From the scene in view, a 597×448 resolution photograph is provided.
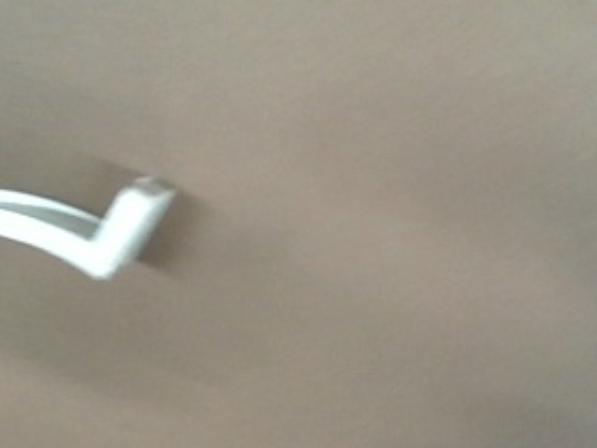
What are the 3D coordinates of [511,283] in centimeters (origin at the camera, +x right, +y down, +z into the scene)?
(5.9, 1.7, 23.1)

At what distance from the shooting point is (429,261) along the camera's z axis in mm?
232

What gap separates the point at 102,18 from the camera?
22.6cm

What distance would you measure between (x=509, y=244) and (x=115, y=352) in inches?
4.70

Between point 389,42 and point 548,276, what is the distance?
7.7 centimetres

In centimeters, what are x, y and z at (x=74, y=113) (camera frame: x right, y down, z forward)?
(-6.2, -3.0, 23.3)

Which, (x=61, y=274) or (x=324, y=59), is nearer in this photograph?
(x=324, y=59)

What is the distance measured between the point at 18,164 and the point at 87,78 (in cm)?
3.2

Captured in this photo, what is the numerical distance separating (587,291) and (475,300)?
0.100ft

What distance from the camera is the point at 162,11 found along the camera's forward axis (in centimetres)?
22.4

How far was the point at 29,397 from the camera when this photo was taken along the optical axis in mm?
257

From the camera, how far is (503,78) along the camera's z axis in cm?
21.9

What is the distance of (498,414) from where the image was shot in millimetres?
241

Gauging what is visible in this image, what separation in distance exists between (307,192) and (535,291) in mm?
69

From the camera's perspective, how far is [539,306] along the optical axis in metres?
0.232

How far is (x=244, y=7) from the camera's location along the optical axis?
221 millimetres

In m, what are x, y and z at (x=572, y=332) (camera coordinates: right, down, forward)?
(0.077, 0.031, 0.233)

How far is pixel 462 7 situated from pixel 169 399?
13.9 centimetres

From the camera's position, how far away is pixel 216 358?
246mm
